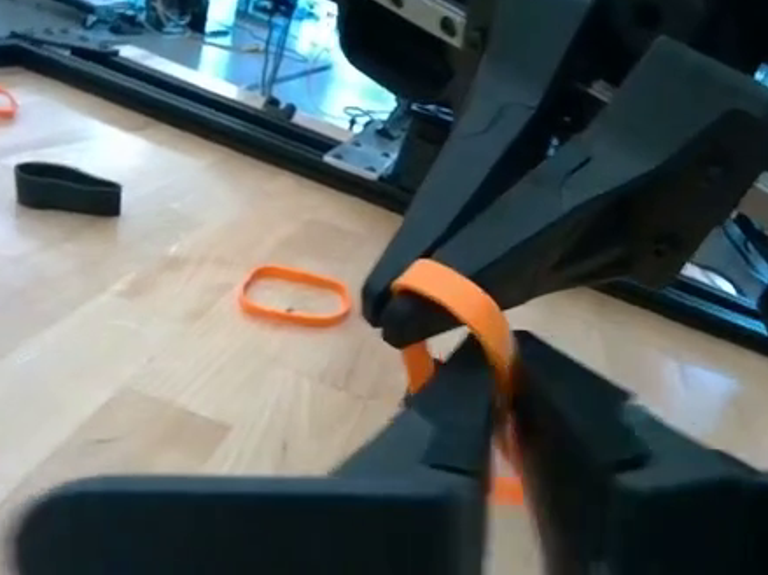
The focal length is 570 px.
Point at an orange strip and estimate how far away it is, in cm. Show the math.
Position in the image: (289, 275)
Endpoints: (241, 285), (350, 307)
Span in pixels = √((350 - 241)² + (307 - 285)²) = 111 px
True span ≈ 6.3 cm
Depth = focal length × true span / span in pixels = 570 × 6.3 / 111 = 32.4 cm
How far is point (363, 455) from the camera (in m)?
0.062
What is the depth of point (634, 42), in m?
0.132
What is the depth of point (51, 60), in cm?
48.3
